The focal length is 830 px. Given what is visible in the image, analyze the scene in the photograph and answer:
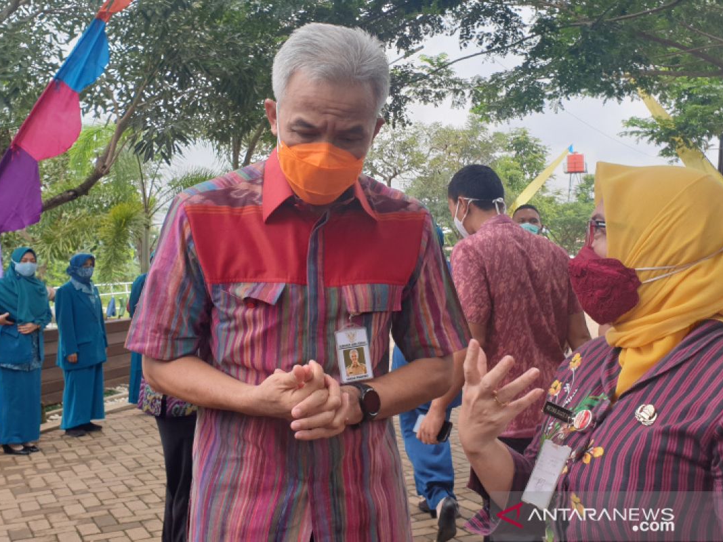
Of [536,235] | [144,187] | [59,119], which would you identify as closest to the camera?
[536,235]

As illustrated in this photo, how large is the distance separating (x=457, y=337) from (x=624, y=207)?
1.78 ft

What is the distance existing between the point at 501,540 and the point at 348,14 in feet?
23.5

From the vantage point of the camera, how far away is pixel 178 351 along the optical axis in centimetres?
198

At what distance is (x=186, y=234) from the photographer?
198 centimetres

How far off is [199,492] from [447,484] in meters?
3.42

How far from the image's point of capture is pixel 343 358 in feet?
6.51

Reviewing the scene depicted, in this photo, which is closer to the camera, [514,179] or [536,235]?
[536,235]

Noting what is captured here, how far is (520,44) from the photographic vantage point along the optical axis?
320 inches

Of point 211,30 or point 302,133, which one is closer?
point 302,133

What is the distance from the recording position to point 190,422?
412 cm

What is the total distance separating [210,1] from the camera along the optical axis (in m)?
8.30

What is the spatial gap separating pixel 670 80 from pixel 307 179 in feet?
29.7

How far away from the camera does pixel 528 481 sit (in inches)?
80.5

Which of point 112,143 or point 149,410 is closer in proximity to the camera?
point 149,410

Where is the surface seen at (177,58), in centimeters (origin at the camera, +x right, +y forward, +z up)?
(-189, 853, 219)

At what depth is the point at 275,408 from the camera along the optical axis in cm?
180

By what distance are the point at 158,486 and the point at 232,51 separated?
455 centimetres

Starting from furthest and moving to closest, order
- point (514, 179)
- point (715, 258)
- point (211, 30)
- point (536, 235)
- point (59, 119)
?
point (514, 179) → point (211, 30) → point (59, 119) → point (536, 235) → point (715, 258)

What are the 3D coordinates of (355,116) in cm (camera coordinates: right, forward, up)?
(-2, 204, 38)

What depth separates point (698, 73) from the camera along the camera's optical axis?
835 cm

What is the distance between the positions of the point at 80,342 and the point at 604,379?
7.96 metres

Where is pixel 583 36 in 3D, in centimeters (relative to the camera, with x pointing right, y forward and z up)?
(198, 737, 209)
